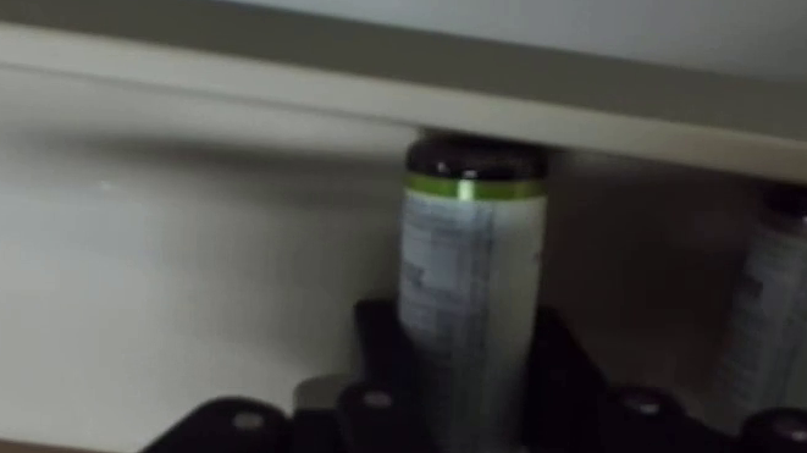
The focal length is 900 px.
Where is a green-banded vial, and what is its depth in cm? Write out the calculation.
Pixel: (473, 321)
Endpoints: (397, 309), (535, 319)
Apparent size = sqrt((535 - 397)^2 + (319 - 309)^2) = 138 px
True size: about 2.3 cm
Distance from the camera = focal length * true size / apparent size = 900 * 2.3 / 138 = 15.0 cm
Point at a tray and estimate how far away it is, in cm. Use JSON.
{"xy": [3, 43], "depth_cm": 13.9}
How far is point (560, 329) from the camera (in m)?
0.155
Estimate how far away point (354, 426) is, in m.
0.121
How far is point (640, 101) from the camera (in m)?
0.160
